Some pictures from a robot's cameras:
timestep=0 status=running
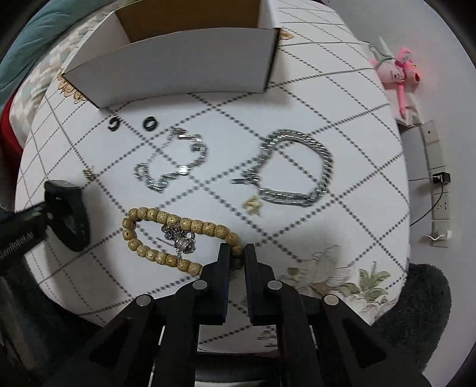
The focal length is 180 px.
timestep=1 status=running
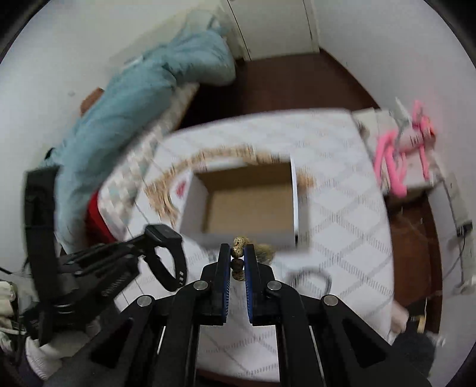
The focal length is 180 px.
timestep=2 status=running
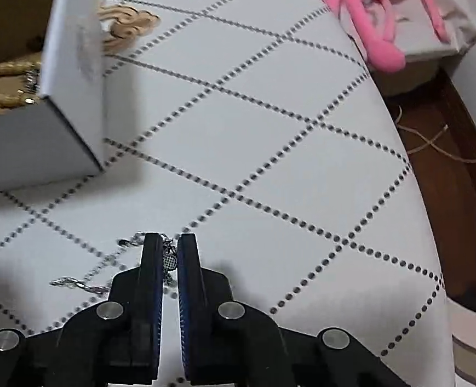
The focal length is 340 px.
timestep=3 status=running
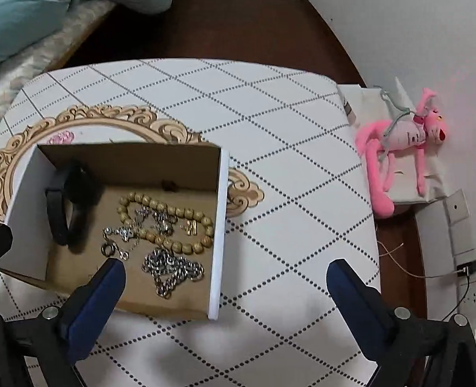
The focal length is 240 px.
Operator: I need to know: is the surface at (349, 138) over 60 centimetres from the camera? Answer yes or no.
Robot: no
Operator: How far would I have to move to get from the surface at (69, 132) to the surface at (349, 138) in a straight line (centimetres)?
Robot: 36.8 centimetres
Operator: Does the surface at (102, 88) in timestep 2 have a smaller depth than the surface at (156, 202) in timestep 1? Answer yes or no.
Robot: yes
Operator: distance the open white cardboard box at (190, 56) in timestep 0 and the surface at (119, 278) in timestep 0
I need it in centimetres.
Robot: 18.4 centimetres
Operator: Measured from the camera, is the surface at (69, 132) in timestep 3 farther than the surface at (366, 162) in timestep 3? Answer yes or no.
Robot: no
